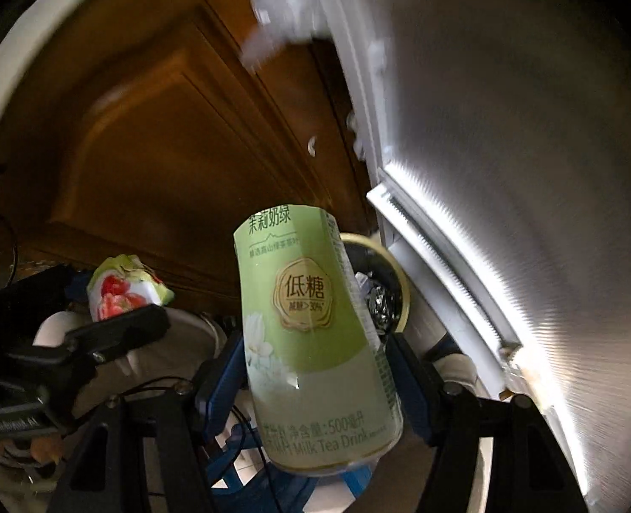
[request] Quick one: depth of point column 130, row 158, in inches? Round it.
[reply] 7 inches
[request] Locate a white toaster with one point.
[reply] I can't see the white toaster here.
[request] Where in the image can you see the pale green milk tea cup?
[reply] column 312, row 328
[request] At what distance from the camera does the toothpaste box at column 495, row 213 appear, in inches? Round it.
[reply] I can't answer that: there isn't a toothpaste box in the photo.
